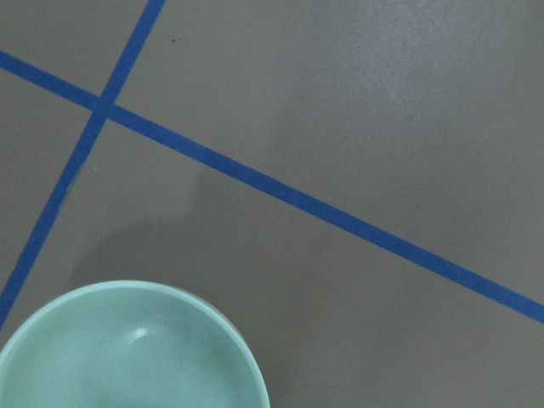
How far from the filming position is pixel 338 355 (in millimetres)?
237

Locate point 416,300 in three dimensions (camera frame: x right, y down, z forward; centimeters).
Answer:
(8.7, 5.9, 23.6)

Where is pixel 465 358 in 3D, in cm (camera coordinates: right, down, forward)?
(11.6, 9.4, 23.5)

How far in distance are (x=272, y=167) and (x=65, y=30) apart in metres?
0.156

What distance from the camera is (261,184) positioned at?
9.45 inches

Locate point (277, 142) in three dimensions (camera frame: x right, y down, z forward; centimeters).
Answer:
(0.3, -3.7, 24.0)

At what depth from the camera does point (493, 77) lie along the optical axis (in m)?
0.238

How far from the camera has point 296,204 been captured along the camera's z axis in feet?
0.785

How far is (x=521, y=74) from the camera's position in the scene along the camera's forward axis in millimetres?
238

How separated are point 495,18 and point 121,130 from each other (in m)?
0.240

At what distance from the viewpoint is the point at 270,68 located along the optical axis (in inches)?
9.52

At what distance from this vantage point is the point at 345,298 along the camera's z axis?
0.778 feet

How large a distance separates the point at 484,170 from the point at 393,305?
0.324ft

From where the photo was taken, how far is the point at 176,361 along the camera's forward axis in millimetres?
232

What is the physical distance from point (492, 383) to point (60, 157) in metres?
0.297

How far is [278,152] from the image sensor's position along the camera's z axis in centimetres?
24.0

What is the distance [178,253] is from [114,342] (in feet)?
0.205

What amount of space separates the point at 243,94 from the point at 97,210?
0.115m
